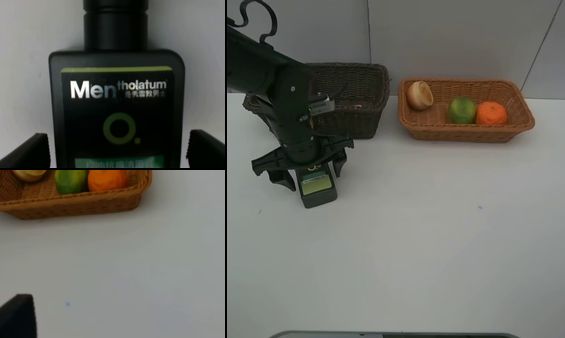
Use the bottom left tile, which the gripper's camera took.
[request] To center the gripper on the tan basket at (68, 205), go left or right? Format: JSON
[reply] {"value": "left"}
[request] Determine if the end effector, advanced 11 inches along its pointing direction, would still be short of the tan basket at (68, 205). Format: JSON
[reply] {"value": true}
